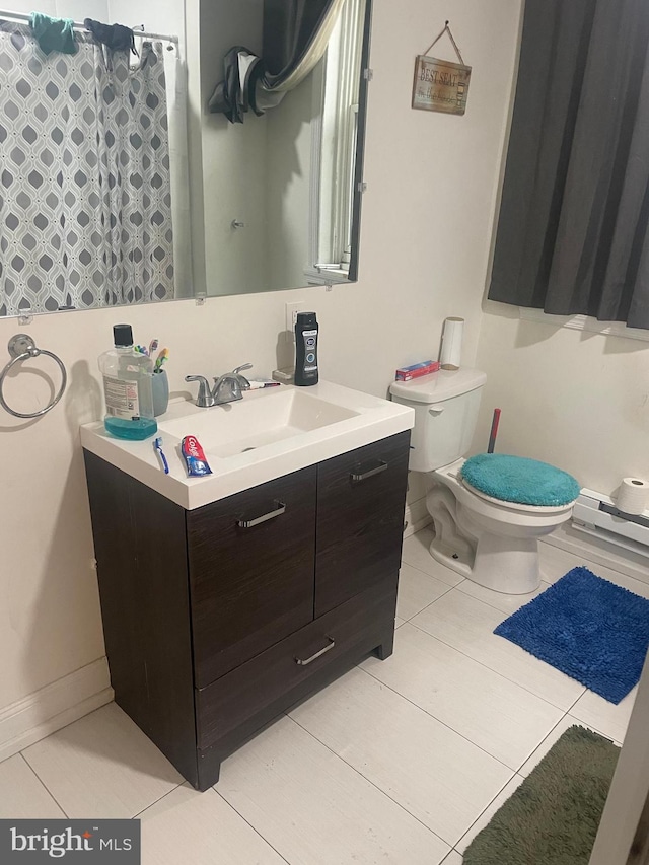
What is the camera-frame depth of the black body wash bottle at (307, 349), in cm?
177.8
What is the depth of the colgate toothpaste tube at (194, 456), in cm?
131.1
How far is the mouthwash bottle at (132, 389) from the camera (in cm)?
144.2
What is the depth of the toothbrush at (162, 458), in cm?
136.7
